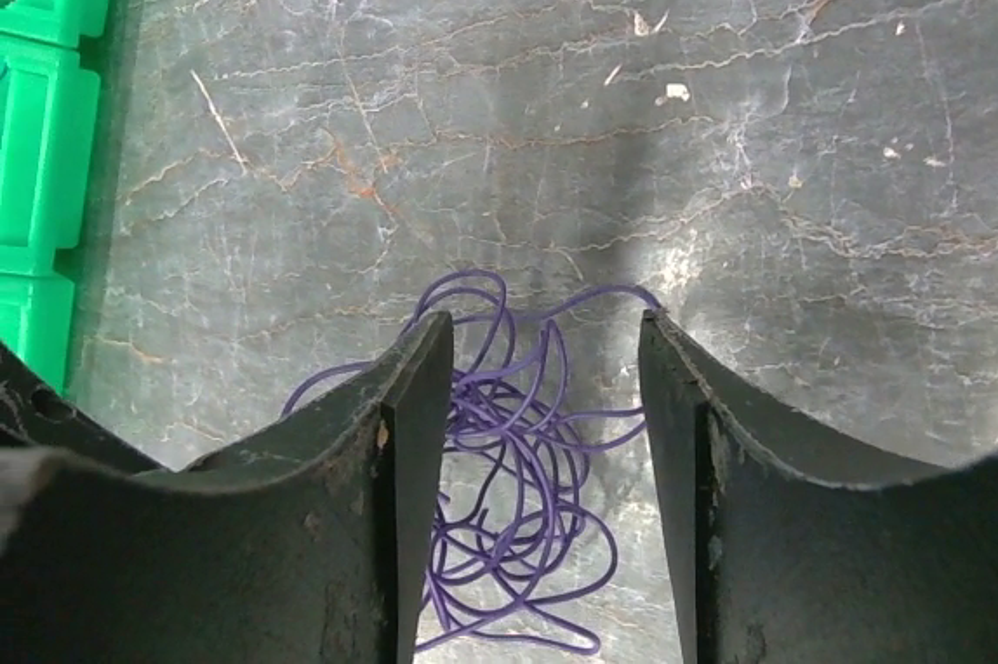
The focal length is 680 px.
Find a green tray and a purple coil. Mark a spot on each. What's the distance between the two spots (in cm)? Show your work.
Green tray: pixel (47, 98), depth ≈ 34.0 cm
Purple coil: pixel (531, 445), depth ≈ 23.5 cm
Gap across the image ≈ 28.7 cm
Depth gap = 34.0 - 23.5 = 10.5 cm
Straight-line distance = √(gap across the image² + depth gap²) = √(28.7² + 10.5²) = 30.6 cm
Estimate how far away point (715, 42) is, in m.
0.204
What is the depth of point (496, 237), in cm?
24.5
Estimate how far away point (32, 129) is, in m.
0.342
